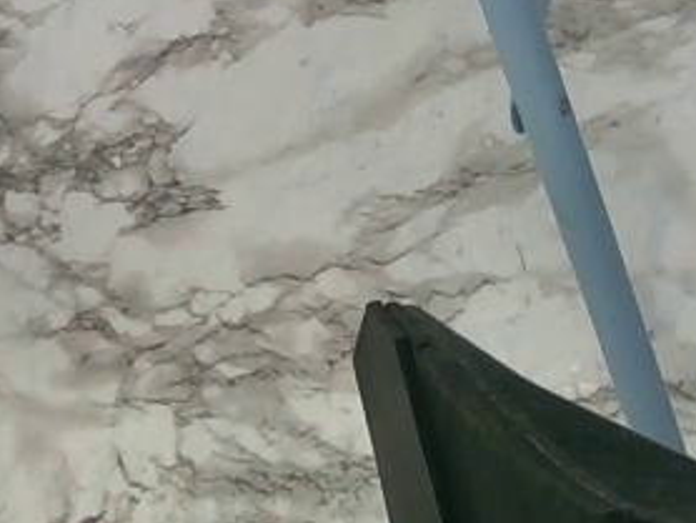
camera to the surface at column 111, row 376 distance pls The depth is 50.0 cm.
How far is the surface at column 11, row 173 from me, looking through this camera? About 59.7 cm from the camera.
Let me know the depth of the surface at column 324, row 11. Depth: 48.4 cm.
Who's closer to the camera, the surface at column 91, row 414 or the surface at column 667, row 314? That's the surface at column 667, row 314.
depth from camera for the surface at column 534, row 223 The depth is 39.5 cm.
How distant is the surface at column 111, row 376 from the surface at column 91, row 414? That's roughly 2.3 cm.
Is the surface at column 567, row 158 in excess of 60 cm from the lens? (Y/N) N.
